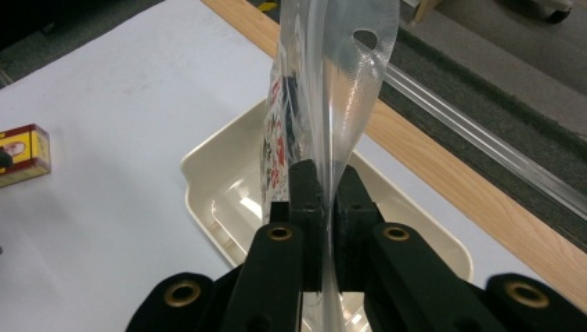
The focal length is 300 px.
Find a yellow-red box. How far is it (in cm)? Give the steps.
Location: (25, 155)
Edge pixels: (23, 126), (25, 179)
Size in pixels = √((25 − 23)² + (179 − 126)²) = 53 px
Actual size ≈ 6.3 cm
Distance = focal length × actual size / size in pixels = 300 × 6.3 / 53 = 35.7 cm
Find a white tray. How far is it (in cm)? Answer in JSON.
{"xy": [220, 169], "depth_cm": 31.3}
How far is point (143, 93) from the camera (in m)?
0.402
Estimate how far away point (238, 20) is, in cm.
48.6
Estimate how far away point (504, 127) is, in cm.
110.5
